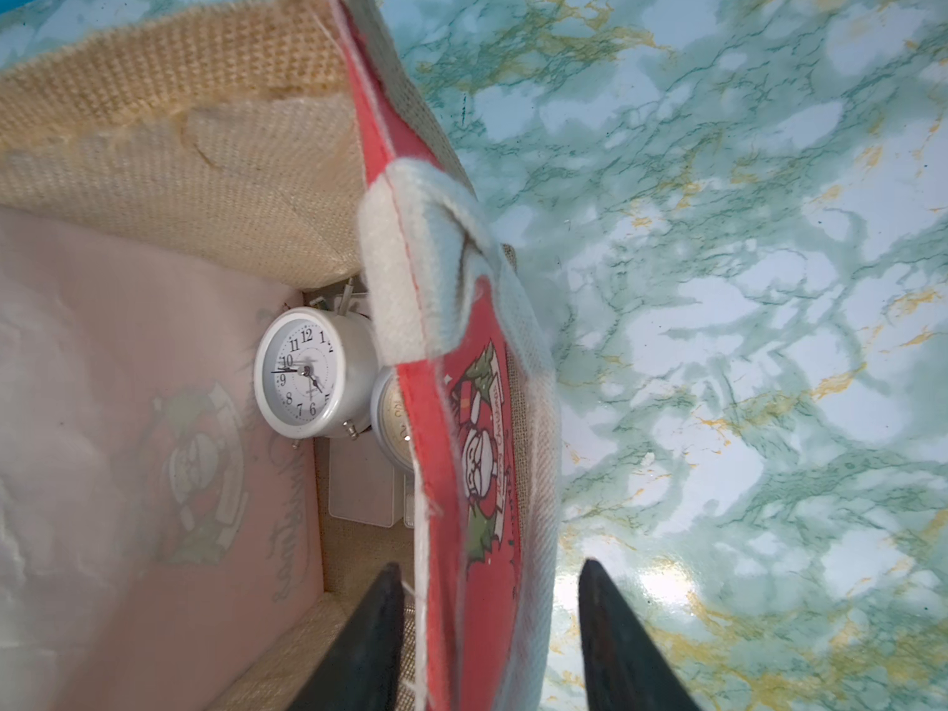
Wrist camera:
Q1. Does a leftward nudge carry the white clock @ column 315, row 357 toward the centre or away from the centre of the image?
A1. away from the centre

Q2. If this image is rotated 90 degrees clockwise, would the white clock end up below or above the gripper?
A2. above

Q3. If someone blew on the canvas bag @ column 186, row 133 from the side facing the middle of the photo, which way would it drift in the image, right or left?
A3. left

